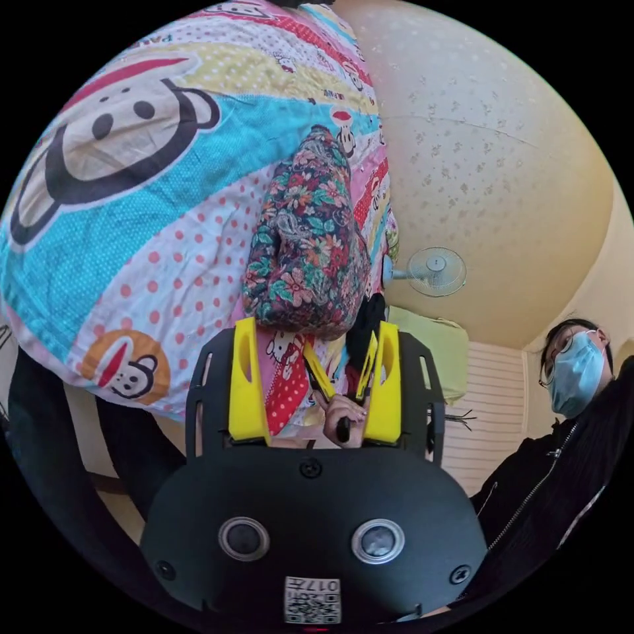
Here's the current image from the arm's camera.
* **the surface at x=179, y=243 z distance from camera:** 0.12 m.
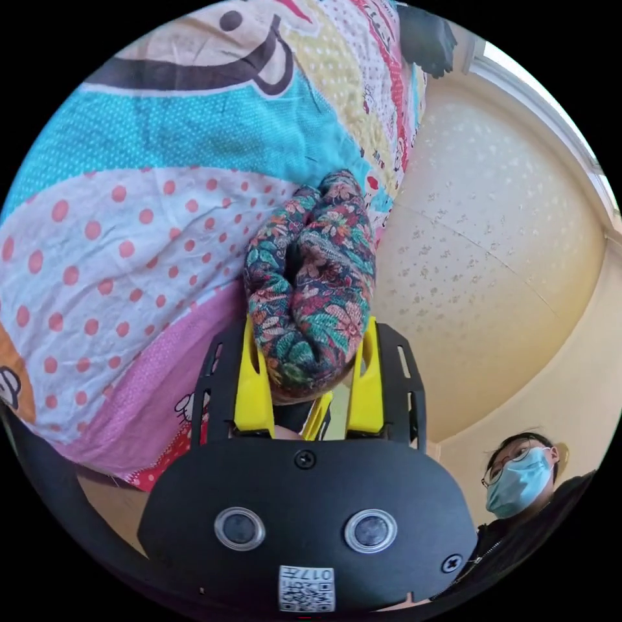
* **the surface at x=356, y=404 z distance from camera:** 0.07 m.
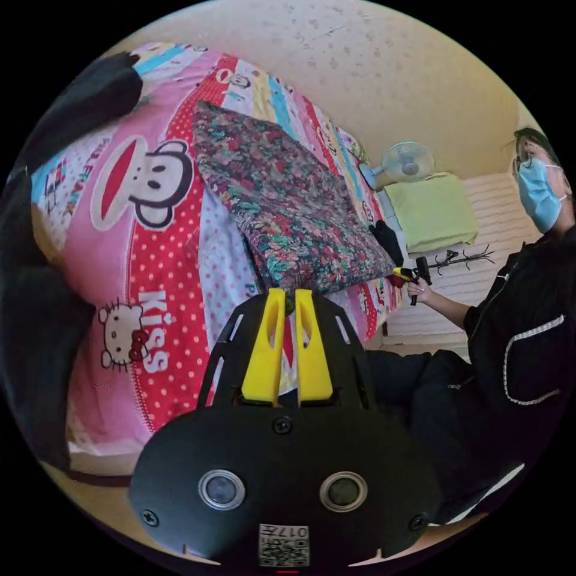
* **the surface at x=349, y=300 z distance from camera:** 0.52 m.
